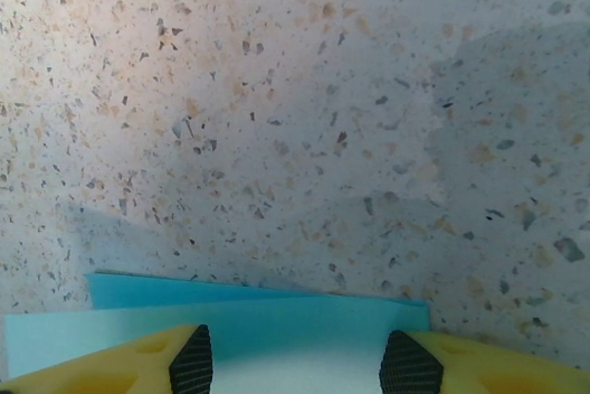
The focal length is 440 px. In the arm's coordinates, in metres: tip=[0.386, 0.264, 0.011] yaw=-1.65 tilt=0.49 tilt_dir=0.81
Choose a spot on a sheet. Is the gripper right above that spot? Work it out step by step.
Sheet: pixel (274, 320)
Going straight down, the gripper lands at: (313, 333)
Error right in the image ≈ -0.010 m
Error up in the image ≈ 0.002 m
Image right, in the arm's axes = (cos(yaw), sin(yaw)) = (cos(-1.65), sin(-1.65)) = (-0.079, -0.997)
Image up, in the arm's axes = (-sin(yaw), cos(yaw)) = (0.997, -0.079)
Move = error right * image right + error up * image up = -0.010 * (-0.079, -0.997) + 0.002 * (0.997, -0.079) = (0.003, 0.010) m
Target = tip + move = (0.386, 0.264) + (0.003, 0.010) = (0.389, 0.274) m
Distance to move = sqrt(0.003^2 + 0.010^2) = 0.010 m
Lined up (within 0.02 m)? 0.010 < 0.02, so yes
